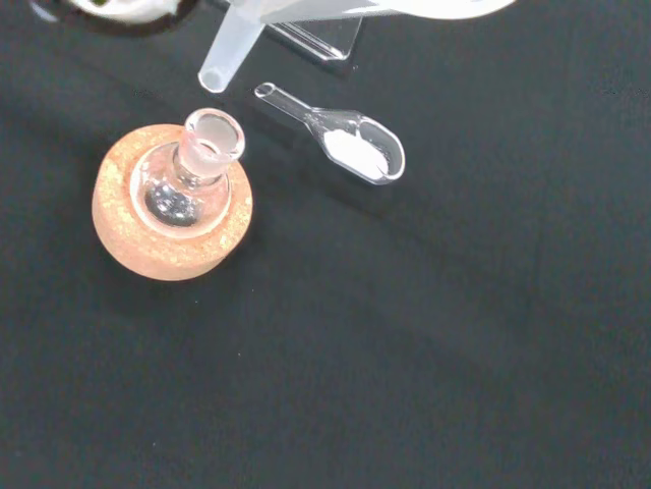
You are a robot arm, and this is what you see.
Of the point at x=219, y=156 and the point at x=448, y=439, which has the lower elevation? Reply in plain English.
The point at x=448, y=439 is lower.

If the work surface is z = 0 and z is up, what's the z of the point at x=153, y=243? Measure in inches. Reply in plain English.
Its height is 1.1 inches.

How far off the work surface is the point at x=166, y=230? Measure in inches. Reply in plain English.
It's 1.2 inches up.

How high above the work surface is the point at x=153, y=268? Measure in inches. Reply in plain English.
It's 0.6 inches up.

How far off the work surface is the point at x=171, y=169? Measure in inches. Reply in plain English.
Its height is 2.2 inches.

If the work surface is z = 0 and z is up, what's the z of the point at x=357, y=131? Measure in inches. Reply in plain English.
It's 0.6 inches up.

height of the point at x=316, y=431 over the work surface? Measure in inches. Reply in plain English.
It's 0.0 inches up.

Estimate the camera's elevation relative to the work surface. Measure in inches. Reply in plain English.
The camera is at 13.0 inches.

